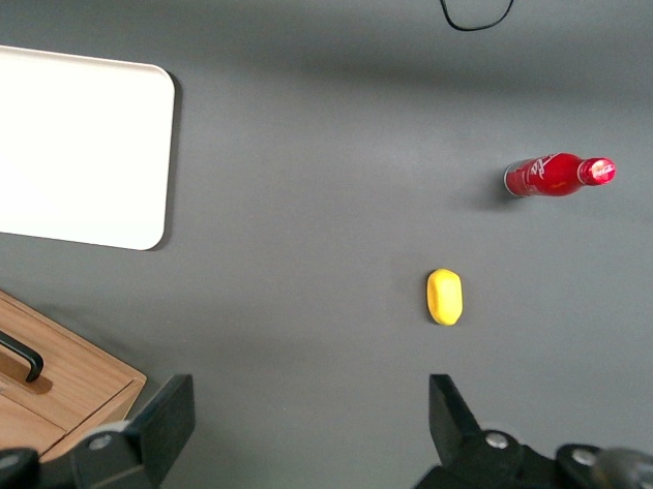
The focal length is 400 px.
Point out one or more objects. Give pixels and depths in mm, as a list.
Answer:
- wooden two-drawer cabinet [47, 389]: 465 mm
- cream-white tray [68, 142]: 580 mm
- coke bottle [554, 175]: 454 mm

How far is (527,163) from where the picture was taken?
52.4cm

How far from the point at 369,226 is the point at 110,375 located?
0.425 m

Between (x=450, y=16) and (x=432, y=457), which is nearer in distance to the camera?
(x=450, y=16)

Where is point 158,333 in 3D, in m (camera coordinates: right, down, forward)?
(-0.256, 0.136, 0.610)

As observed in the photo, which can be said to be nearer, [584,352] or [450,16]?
[450,16]

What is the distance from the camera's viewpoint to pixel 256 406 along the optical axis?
2.037 feet

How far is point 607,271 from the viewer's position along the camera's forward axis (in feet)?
1.949

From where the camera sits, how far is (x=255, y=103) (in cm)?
57.3

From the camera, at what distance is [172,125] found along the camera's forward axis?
1.894ft

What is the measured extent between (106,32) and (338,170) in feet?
1.256

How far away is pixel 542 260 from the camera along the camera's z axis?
593 mm

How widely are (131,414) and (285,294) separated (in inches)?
12.11

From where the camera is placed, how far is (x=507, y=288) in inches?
23.54

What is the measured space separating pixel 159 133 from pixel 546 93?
56.3 cm

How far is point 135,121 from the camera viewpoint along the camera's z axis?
0.576 m

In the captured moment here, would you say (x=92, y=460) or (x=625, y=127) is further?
(x=625, y=127)

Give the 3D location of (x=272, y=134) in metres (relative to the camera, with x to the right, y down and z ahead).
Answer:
(-0.078, -0.159, 0.578)
